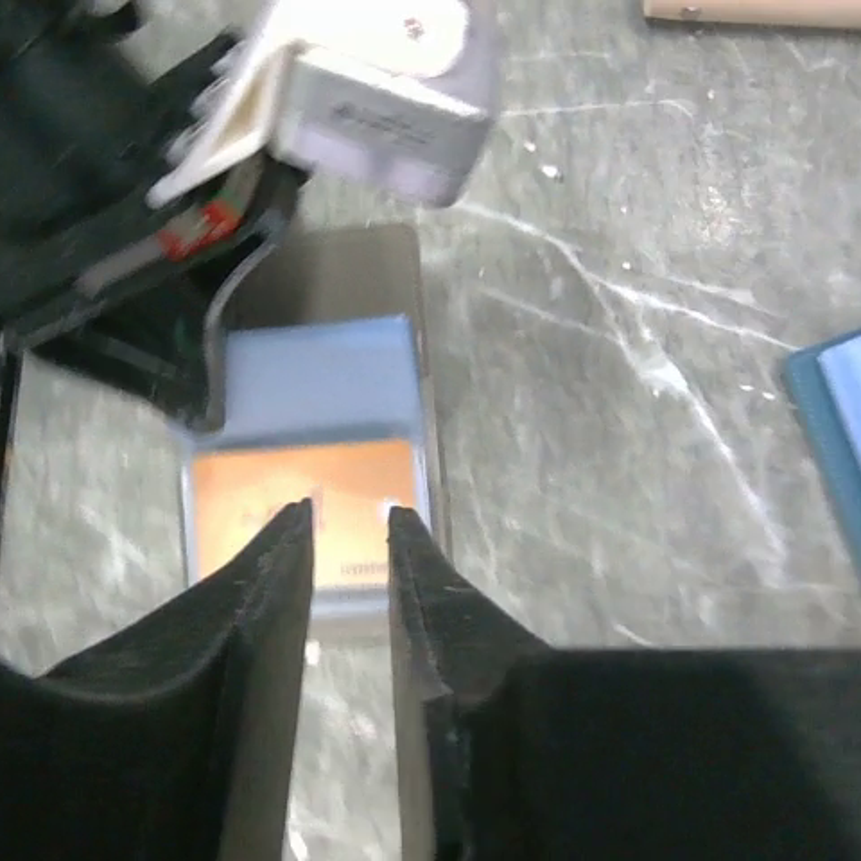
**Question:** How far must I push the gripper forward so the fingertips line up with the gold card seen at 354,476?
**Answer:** 8.9 cm

